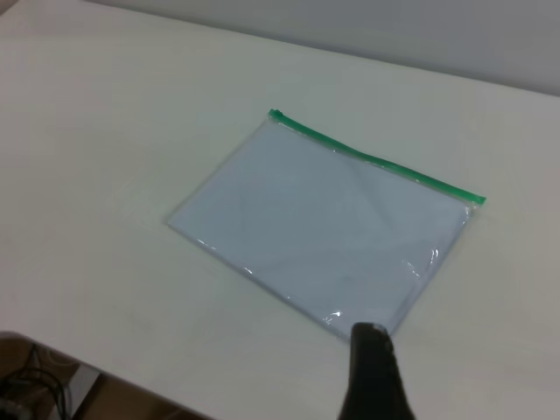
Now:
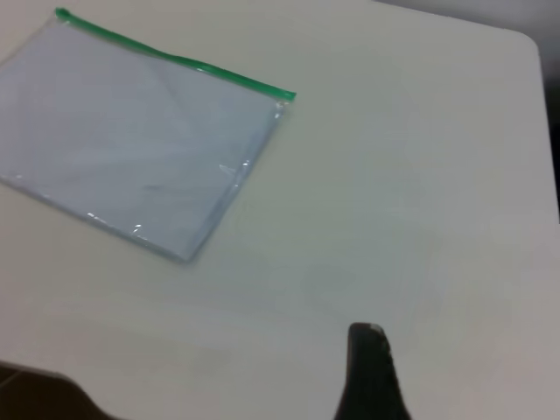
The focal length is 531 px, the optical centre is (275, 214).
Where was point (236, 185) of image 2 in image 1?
[422, 286]
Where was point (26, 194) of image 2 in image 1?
[241, 274]
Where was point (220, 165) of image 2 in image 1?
[407, 264]
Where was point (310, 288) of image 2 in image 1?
[491, 401]
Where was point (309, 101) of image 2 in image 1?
[499, 206]
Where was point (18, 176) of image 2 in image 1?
[236, 257]
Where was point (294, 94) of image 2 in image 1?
[484, 199]
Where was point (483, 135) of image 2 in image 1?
out of view
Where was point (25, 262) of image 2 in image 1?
[237, 335]
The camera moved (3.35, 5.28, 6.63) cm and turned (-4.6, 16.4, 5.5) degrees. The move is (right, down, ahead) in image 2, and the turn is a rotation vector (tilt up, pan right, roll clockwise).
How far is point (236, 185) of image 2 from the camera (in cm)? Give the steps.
Same point in image 1: (422, 286)
Lens distortion: small
Corrected for the turn = (422, 286) rotated by (4.6, -16.4, -5.5) degrees = (270, 234)
Shift in y = 234 - 185 = 49 px
Pixels from centre = 234 - 214 = 20 px
Depth = (focal length * move down - pixels from centre * move ahead) / shift = (531 * 5.28 - 20 * 6.63) / 49 = (2803.68 - 132.6) / 49 = 2671.08 / 49 = 54.5 cm
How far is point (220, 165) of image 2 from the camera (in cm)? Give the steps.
Same point in image 1: (407, 264)
Lens distortion: small
Corrected for the turn = (407, 264) rotated by (4.6, -16.4, -5.5) degrees = (254, 215)
Shift in y = 215 - 165 = 50 px
Pixels from centre = 215 - 214 = 1 px
Depth = (focal length * move down - pixels from centre * move ahead) / shift = (531 * 5.28 - 1 * 6.63) / 50 = (2803.68 - 6.63) / 50 = 2797.05 / 50 = 55.9 cm
